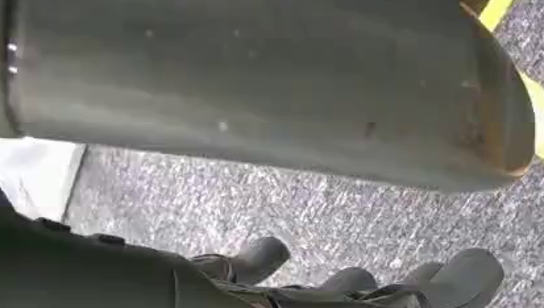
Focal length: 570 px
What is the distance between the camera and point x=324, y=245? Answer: The depth of point x=324, y=245 is 826 millimetres.
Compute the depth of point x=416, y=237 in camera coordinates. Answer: From the lens, point x=416, y=237 is about 708 millimetres away.
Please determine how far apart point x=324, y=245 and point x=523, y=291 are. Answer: The direct distance between point x=324, y=245 and point x=523, y=291 works out to 301 millimetres.
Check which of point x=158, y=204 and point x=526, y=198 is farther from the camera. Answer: Of point x=158, y=204 and point x=526, y=198, the camera is farther from point x=158, y=204.
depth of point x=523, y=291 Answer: Point x=523, y=291 is at a depth of 605 millimetres.
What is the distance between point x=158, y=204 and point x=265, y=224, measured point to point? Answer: The Euclidean distance from point x=158, y=204 to point x=265, y=224 measures 305 millimetres.
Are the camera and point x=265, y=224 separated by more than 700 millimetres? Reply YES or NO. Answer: YES.
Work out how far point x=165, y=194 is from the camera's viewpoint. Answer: The distance from the camera to point x=165, y=194 is 1120 millimetres.
